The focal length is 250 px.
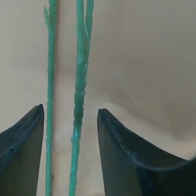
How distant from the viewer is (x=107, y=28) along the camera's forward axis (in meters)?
0.151

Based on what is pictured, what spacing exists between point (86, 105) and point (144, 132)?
1.63 inches

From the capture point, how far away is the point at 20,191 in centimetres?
8.4

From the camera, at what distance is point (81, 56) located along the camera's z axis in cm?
16.2

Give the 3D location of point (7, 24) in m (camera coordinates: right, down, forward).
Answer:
(-0.069, -0.056, 0.179)

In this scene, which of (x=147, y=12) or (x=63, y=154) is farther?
(x=63, y=154)

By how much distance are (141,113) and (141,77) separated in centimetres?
2.2

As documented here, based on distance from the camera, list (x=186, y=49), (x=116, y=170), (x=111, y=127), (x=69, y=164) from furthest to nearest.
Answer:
(x=69, y=164)
(x=186, y=49)
(x=111, y=127)
(x=116, y=170)

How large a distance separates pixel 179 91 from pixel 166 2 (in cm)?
5.0

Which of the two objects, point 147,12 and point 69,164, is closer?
point 147,12

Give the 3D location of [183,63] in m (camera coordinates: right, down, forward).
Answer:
(0.047, -0.019, 0.140)

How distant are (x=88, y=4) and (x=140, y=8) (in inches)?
1.29

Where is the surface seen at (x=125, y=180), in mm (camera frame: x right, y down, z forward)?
(8, 23, 73)

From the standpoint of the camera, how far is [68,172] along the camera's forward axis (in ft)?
0.620

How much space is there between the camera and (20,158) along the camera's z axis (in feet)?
0.272

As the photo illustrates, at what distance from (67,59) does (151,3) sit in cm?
6.4

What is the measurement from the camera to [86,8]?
15.3cm

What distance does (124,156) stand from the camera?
0.080 meters

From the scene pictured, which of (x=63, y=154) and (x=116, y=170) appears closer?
(x=116, y=170)

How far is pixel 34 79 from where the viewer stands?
0.594 ft

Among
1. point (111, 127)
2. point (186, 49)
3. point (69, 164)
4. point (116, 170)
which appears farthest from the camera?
point (69, 164)

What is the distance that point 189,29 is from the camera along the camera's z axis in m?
0.135

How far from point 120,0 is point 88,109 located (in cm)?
7.3
